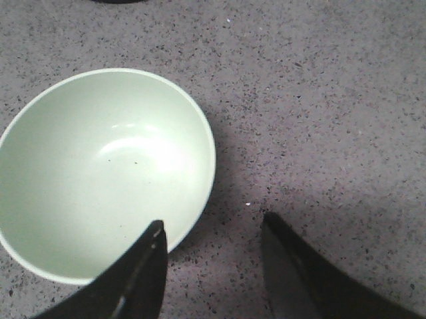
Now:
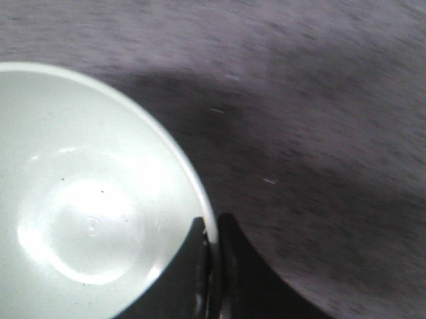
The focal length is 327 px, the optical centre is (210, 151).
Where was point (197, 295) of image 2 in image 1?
on the gripper
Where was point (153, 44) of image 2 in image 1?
[70, 59]
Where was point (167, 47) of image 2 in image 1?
[79, 60]
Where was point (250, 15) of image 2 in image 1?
[132, 41]
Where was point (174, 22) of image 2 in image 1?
[84, 48]
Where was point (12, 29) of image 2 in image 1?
out of view
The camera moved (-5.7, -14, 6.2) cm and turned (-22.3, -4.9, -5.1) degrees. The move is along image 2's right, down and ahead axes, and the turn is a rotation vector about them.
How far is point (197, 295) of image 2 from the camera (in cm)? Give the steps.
Match in image 1: it moves with the camera, so can't triangulate
Estimated depth ≈ 6.8 cm
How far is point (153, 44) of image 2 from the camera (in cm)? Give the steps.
Match in image 1: (70, 59)
Lens distortion: small
With the camera's turn undone = (70, 59) rotated by (22.3, 4.9, 5.1) degrees = (92, -112)
Disparity in y = -112 - 44 = -156 px
Pixels from centre = -112 - 151 = -263 px
Depth = (focal length * move down - pixels from centre * move ahead) / disparity = (327 * (-14) - (-263) * 6.2) / (-156) = (-4578 - (-1630.6)) / (-156) = -2947.4 / (-156) = 18.9 cm
